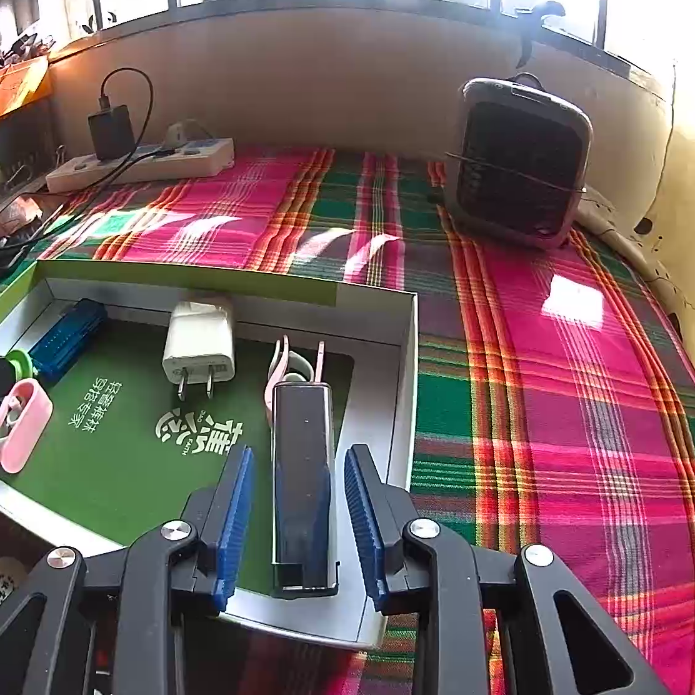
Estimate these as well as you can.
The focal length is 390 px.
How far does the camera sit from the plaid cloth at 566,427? 15.9 cm
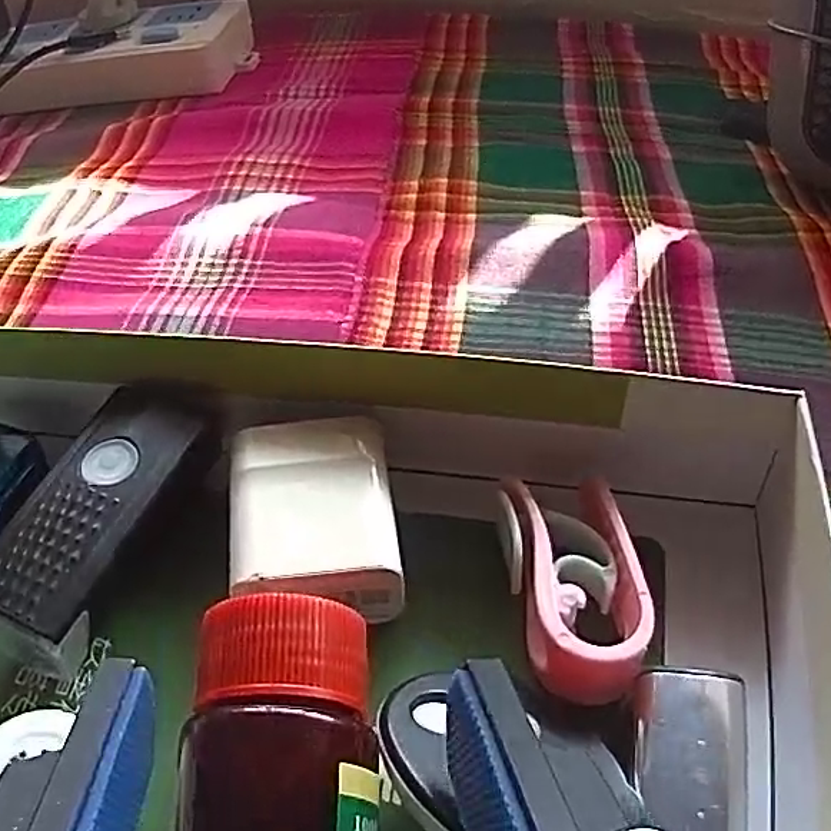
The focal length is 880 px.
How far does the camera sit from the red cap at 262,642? 13.2 cm
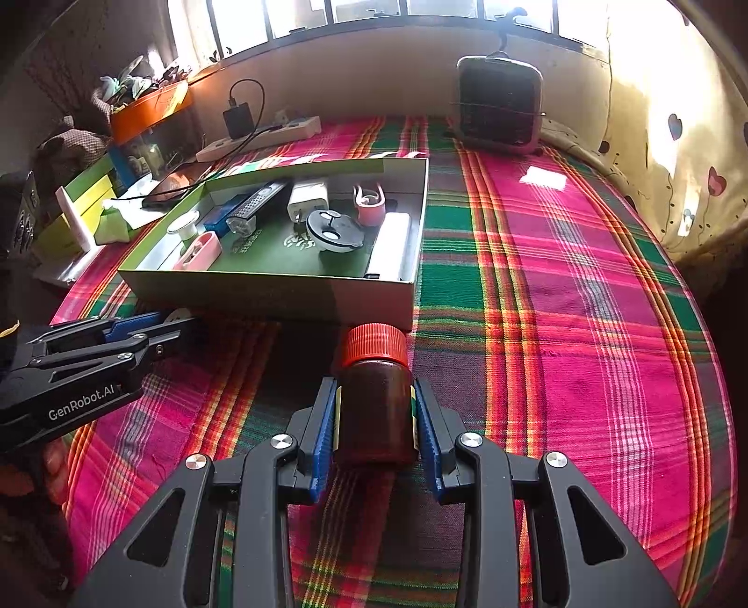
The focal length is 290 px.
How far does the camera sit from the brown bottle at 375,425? 9.2 cm
